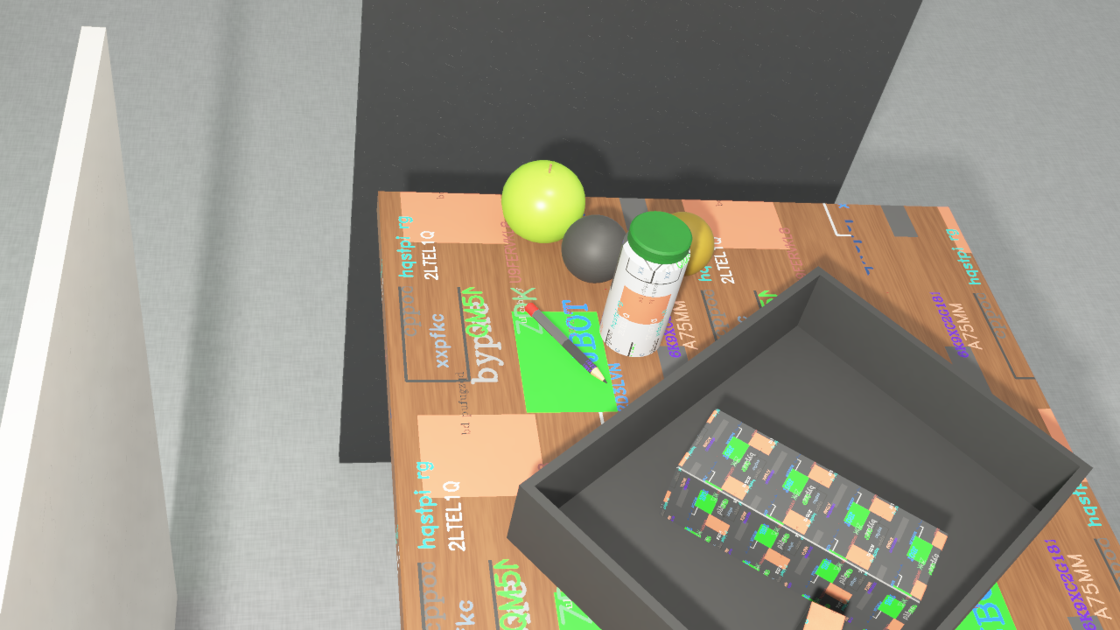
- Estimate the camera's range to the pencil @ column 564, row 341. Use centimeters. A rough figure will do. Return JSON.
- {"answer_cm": 114}
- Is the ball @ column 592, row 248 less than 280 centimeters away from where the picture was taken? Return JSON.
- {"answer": true}
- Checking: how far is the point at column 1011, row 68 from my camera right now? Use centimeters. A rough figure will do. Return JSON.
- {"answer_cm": 315}
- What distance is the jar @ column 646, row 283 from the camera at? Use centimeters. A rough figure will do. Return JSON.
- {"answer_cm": 108}
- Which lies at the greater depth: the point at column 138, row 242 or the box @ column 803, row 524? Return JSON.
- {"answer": "point at column 138, row 242"}
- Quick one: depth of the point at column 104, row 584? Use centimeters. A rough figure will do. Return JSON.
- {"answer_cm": 110}
